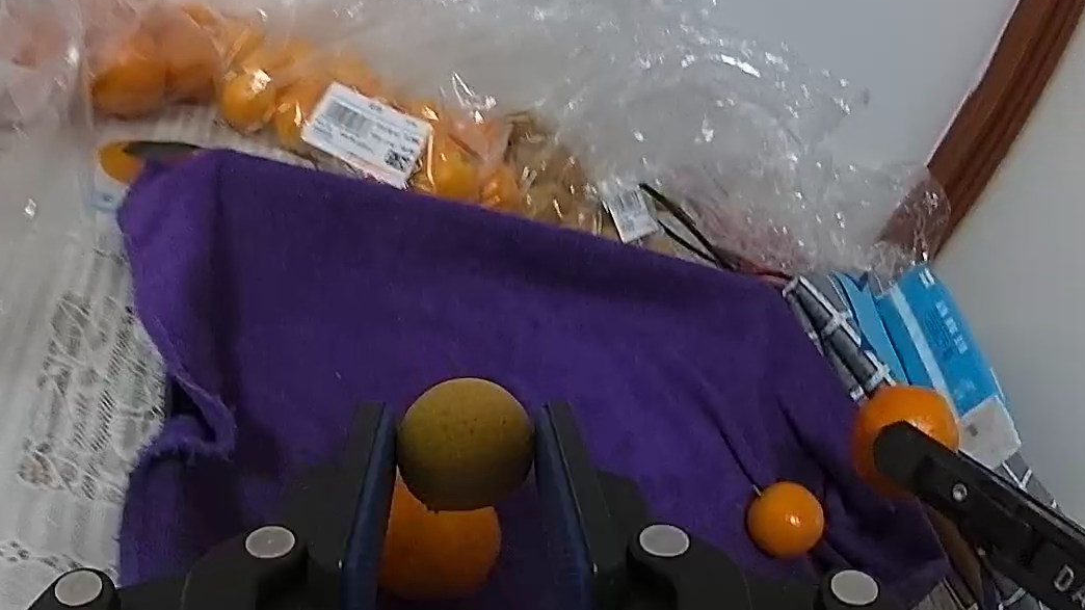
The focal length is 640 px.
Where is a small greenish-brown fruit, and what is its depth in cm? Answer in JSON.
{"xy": [465, 434], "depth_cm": 11.3}
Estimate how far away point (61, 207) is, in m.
0.212
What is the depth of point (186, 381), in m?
0.143
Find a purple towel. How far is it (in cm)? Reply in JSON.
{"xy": [292, 293], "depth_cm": 22.8}
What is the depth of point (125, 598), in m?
0.069
